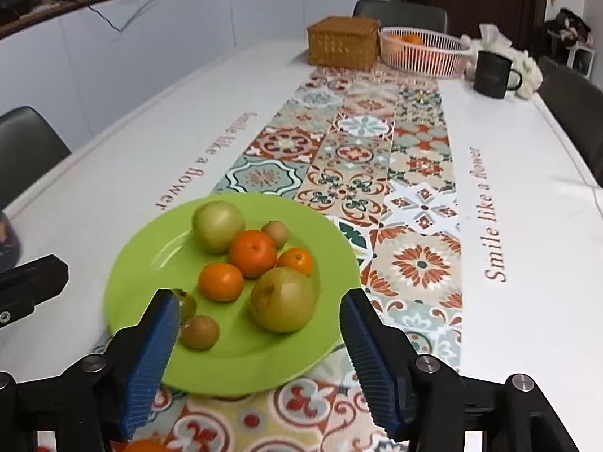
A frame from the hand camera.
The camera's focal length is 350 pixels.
The plate at (249,360) is offset from the pink basket at (441,57), in the camera's directions, by 0.426 metres left, 0.448 metres down and 0.445 metres back.
Left/right direction to push the pink basket at (441,57) to the orange at (221,283): left.
Horizontal move in the image needed to bring the wicker box at (337,41) to the orange at (221,283): left.
